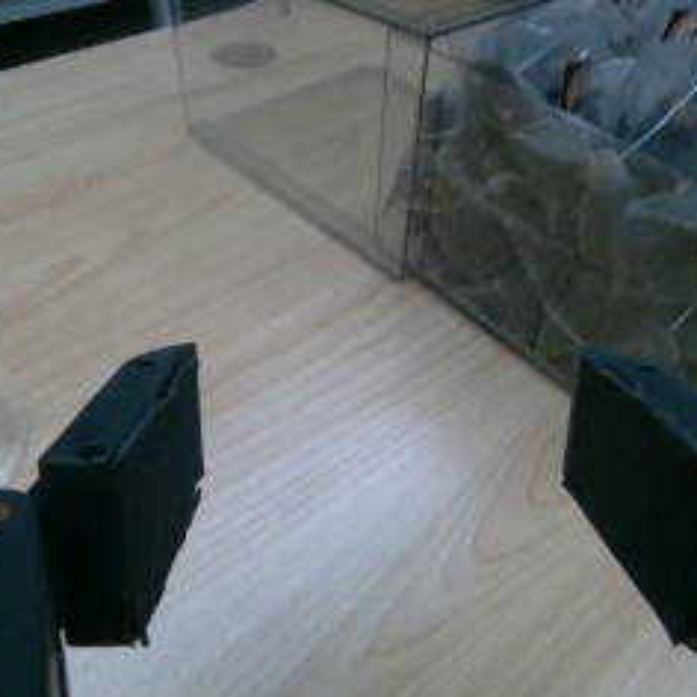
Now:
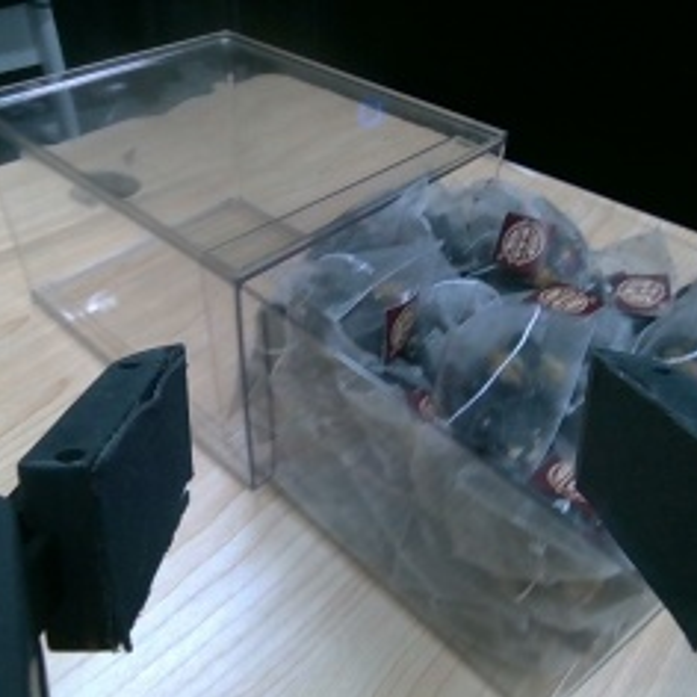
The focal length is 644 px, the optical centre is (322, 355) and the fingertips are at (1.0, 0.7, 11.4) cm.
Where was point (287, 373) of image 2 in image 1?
[456, 147]
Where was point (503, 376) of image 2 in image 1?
[677, 116]
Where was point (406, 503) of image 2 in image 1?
[564, 259]
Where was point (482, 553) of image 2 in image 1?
[644, 282]
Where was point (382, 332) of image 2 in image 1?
[559, 87]
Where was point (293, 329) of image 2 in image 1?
[465, 105]
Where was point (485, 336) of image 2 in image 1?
[659, 84]
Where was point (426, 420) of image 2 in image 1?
[605, 150]
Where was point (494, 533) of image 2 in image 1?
[662, 250]
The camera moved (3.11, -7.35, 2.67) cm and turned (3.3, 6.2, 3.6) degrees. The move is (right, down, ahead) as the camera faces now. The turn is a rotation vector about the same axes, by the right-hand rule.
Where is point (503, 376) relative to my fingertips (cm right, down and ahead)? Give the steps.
Same point in image 1: (677, 116)
Lens distortion: small
Without the rotation = (677, 116) rotated by (-3.3, -6.2, -3.6) degrees = (572, 150)
Shift in y = 150 − 376 = -226 px
Pixels from centre = 150 − 355 = -205 px
Depth = (focal length × move down − pixels from centre × move ahead) / shift = (644 × (-7.35) − (-205) × 2.67) / (-226) = (-4733.4 − (-547.35)) / (-226) = -4186.05 / (-226) = 18.5 cm
Right of the camera = (x − centre x) × depth / focal length = (503 − 322) × 18.5 / 644 = 5.2 cm
Down from the camera = (y − centre y) × depth / focal length = (376 − 355) × 18.5 / 644 = 0.6 cm
Offset = (right, down, depth) − fingertips = (5.2, 0.6, 18.5) − (1.0, 0.7, 11.4) = (4.2, -0.1, 7.1) cm
Between the fingers? no
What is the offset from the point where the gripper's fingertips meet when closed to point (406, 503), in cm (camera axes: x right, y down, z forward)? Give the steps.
Same point in image 1: (564, 259)
Lens distortion: small
Without the rotation = (564, 259) rotated by (-3.3, -6.2, -3.6) degrees = (481, 287)
Shift in y = 287 − 503 = -216 px
Pixels from centre = 287 − 355 = -68 px
Depth = (focal length × move down − pixels from centre × move ahead) / shift = (644 × (-7.35) − (-68) × 2.67) / (-216) = (-4733.4 − (-181.56)) / (-216) = -4551.84 / (-216) = 21.1 cm
Right of the camera = (x − centre x) × depth / focal length = (406 − 322) × 21.1 / 644 = 2.8 cm
Down from the camera = (y − centre y) × depth / focal length = (503 − 355) × 21.1 / 644 = 4.8 cm
Offset = (right, down, depth) − fingertips = (2.8, 4.8, 21.1) − (1.0, 0.7, 11.4) = (1.8, 4.1, 9.7) cm
Between the fingers? no
